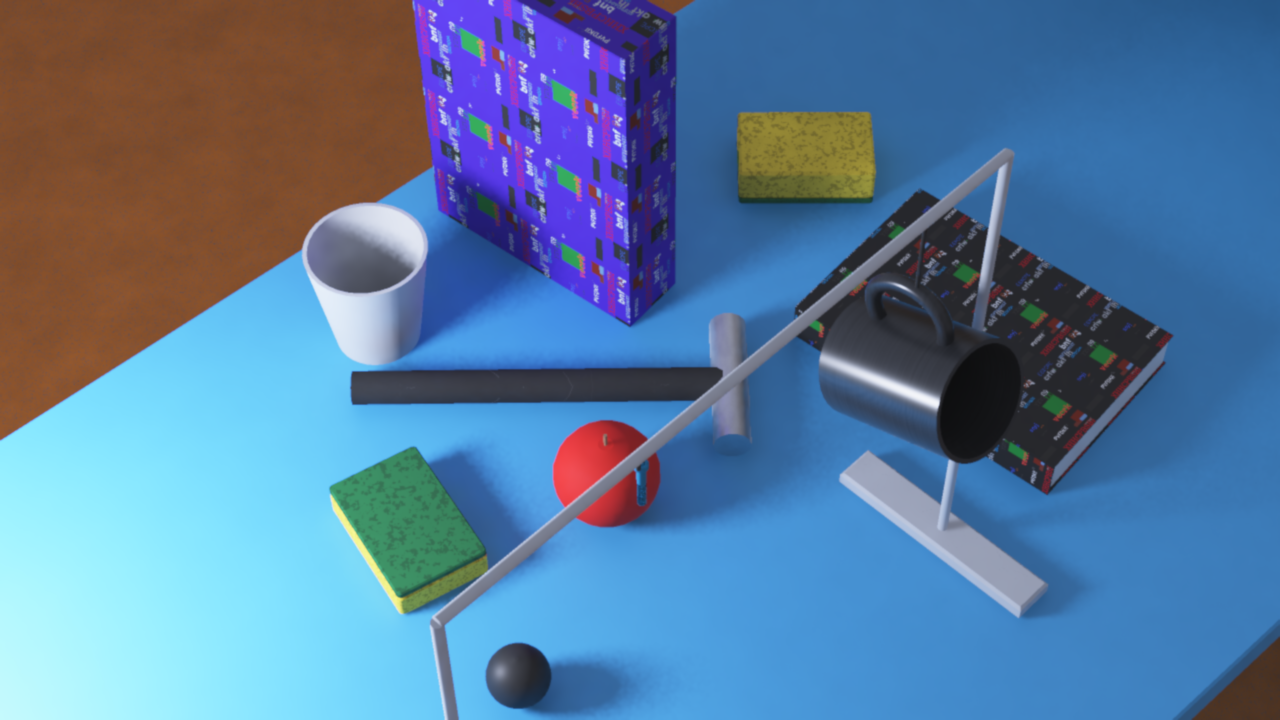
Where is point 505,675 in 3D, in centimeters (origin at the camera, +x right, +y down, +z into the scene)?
(-8.6, 20.1, 139.0)

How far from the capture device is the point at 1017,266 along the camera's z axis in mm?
1609

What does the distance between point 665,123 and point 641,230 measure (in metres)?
0.090

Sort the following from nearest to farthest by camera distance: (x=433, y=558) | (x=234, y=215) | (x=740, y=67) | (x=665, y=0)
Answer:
(x=433, y=558), (x=740, y=67), (x=234, y=215), (x=665, y=0)

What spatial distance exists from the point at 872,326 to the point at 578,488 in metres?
0.290

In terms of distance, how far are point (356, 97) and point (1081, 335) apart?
1305 millimetres

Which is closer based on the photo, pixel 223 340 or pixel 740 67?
pixel 223 340

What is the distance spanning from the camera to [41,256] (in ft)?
8.187

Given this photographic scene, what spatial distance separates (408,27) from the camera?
2.728m

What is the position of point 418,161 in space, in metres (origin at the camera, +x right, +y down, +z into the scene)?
(-0.263, -0.235, 2.583)

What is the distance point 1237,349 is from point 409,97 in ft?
4.300

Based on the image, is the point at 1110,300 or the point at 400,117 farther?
the point at 400,117

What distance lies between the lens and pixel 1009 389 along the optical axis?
126.3 centimetres

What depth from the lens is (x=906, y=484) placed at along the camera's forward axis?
151.3 centimetres

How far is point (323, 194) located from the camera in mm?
2551

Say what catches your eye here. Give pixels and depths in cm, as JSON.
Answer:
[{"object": "mug", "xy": [913, 368], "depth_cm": 122.6}]

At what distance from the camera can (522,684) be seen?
1.389 m

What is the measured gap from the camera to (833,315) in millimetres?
1582
